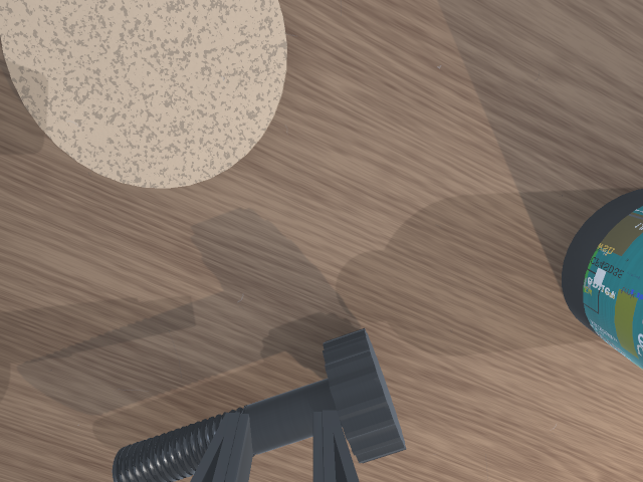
(1) distance the spot at <617, 284> and the bolt near <285, 418>
a) 13.2 centimeters
b) 31.3 centimeters
c) 20.3 centimeters
d) 48.3 centimeters
Solution: a)
(2) Is distance camera to the coaster near <149, 81> smaller than 6 centimeters?
a) No
b) Yes
Solution: a)
(3) The spot at <15, 196> — depth?
a) 24.7 centimeters
b) 37.1 centimeters
c) 16.4 centimeters
d) 10.9 centimeters
Solution: c)
(4) Depth to the bolt near <285, 418>, please.
a) 16.0 centimeters
b) 24.4 centimeters
Solution: a)
(5) Estimate the distance between the camera and the spot at <256, 320>.
a) 9.2 centimeters
b) 18.3 centimeters
Solution: b)
(6) The spot at <617, 284> — depth?
a) 5.0 centimeters
b) 14.8 centimeters
c) 8.7 centimeters
Solution: b)
(7) Farther one, the spot at <80, 97> or the spot at <70, 292>?
a) the spot at <70, 292>
b) the spot at <80, 97>
Solution: a)
